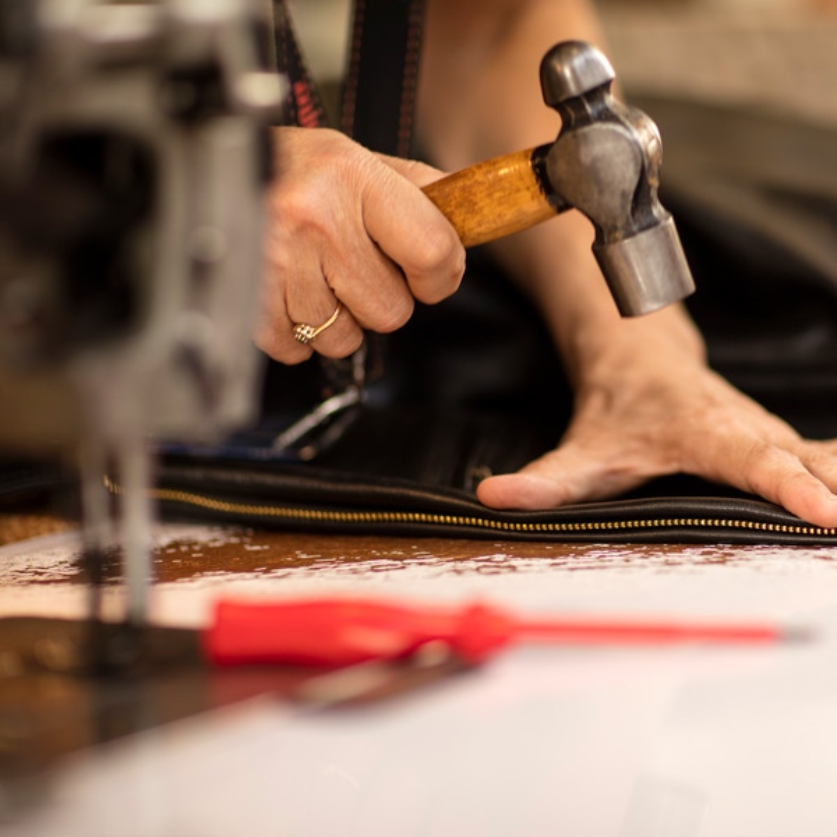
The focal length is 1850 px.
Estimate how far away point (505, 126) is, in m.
0.999
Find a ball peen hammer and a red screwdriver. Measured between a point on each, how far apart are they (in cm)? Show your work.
Ball peen hammer: at (582, 183), depth ≈ 67.4 cm
Red screwdriver: at (428, 624), depth ≈ 53.9 cm
Gap across the image ≈ 15.2 cm
Depth gap = 67.4 − 53.9 = 13.5 cm
Distance = √(gap across the image² + depth gap²) = √(15.2² + 13.5²) = 20.3 cm
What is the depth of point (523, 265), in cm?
96.7
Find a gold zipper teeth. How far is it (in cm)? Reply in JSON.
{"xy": [747, 526], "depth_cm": 69.4}
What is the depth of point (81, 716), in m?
0.515
